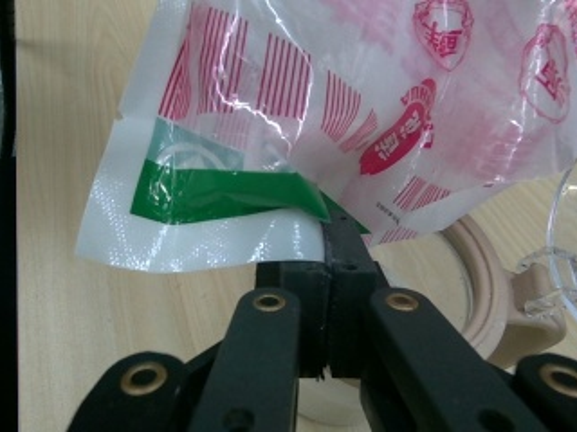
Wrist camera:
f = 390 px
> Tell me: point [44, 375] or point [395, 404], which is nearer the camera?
It looks like point [395, 404] is nearer.
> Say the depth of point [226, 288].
Maybe 8.5 inches.
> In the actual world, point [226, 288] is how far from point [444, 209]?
About 4.9 inches.
